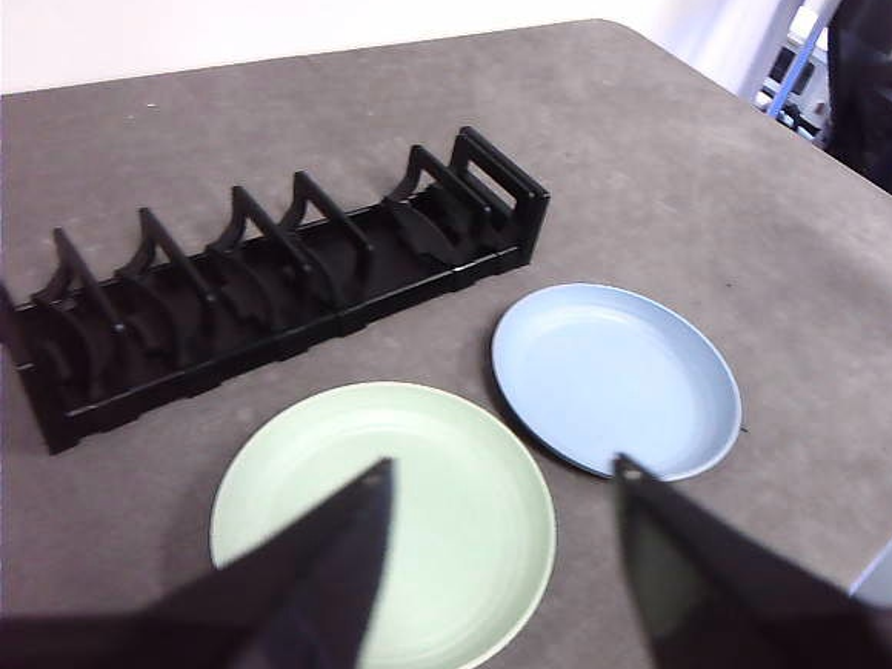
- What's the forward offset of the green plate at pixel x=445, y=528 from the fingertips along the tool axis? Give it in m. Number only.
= 0.257
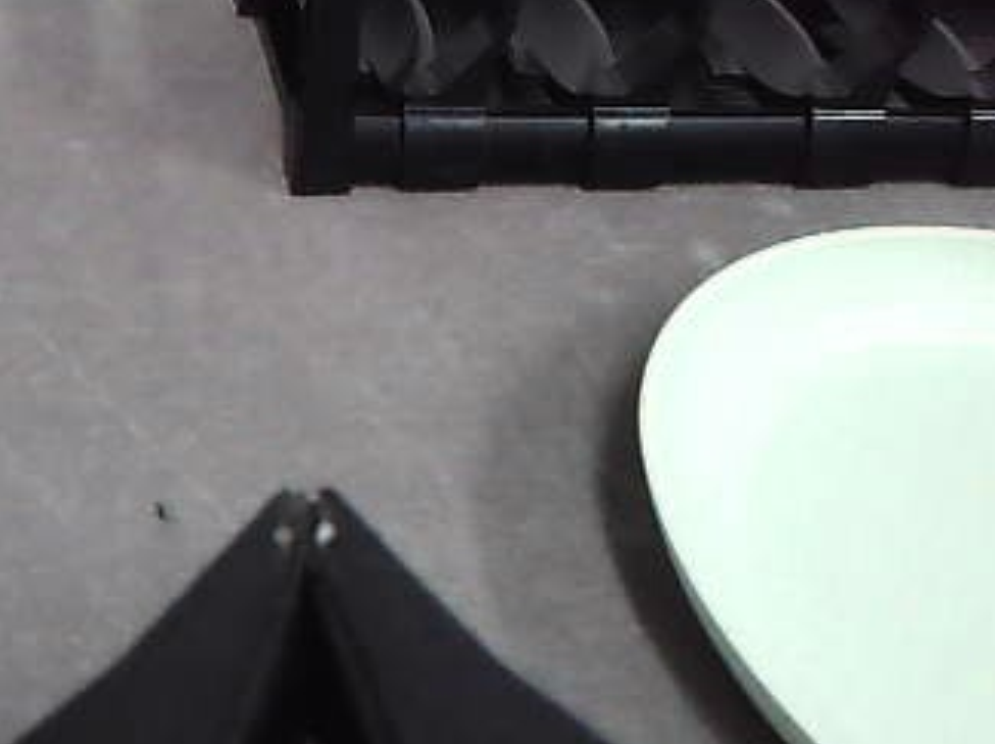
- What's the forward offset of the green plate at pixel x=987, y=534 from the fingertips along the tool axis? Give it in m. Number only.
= 0.137
